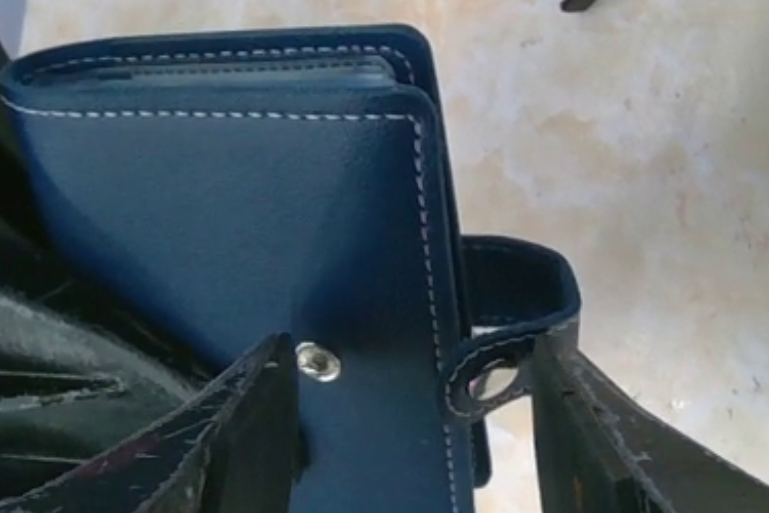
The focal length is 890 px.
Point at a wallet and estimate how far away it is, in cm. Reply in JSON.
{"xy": [236, 161], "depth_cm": 13.6}
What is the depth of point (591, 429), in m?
0.102
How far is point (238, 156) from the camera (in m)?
0.135
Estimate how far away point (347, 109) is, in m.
0.127
